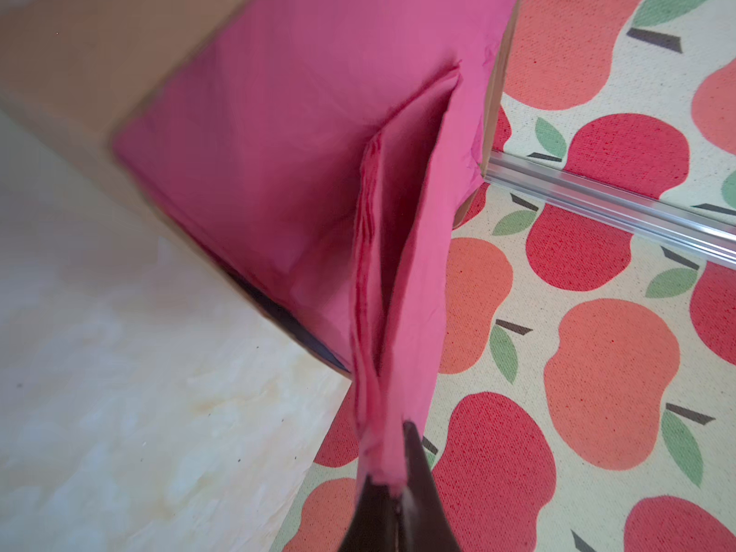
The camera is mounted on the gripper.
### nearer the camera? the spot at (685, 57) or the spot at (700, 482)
spot at (685, 57)

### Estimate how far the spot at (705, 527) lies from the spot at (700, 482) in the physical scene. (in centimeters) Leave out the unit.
3.8

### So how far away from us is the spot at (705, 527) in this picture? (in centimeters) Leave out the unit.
29.4

